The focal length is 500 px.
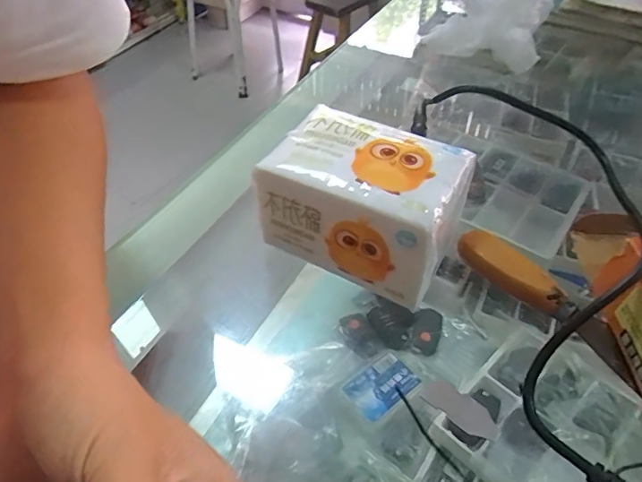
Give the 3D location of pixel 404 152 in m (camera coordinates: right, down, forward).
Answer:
(0.052, -0.055, 0.309)

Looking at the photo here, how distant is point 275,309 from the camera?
753 millimetres

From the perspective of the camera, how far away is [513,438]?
50.1cm

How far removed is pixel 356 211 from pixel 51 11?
0.174m

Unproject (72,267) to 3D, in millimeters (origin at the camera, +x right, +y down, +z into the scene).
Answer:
(-108, 12, 218)

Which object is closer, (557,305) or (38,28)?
(38,28)

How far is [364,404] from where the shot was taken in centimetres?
56.1

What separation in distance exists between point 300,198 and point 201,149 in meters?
2.114

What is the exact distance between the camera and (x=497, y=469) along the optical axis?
0.475m

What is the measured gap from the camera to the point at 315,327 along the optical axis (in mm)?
734

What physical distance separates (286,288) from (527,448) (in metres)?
0.380

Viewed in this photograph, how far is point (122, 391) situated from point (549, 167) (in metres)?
0.667

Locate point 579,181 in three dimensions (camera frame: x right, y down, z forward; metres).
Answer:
(0.341, -0.078, 0.658)

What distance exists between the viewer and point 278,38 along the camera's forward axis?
217.1cm

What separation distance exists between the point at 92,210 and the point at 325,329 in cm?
52.0

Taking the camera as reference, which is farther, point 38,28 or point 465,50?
point 465,50

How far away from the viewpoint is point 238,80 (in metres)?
2.126

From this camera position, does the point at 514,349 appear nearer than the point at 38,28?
No

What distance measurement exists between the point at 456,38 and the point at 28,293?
50.1 cm

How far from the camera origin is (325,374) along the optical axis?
1.958 ft

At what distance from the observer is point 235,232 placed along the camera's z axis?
764mm

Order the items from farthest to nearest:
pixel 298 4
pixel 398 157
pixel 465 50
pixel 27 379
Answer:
pixel 298 4 > pixel 465 50 > pixel 398 157 > pixel 27 379

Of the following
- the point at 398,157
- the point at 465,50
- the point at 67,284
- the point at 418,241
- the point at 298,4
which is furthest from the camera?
the point at 298,4
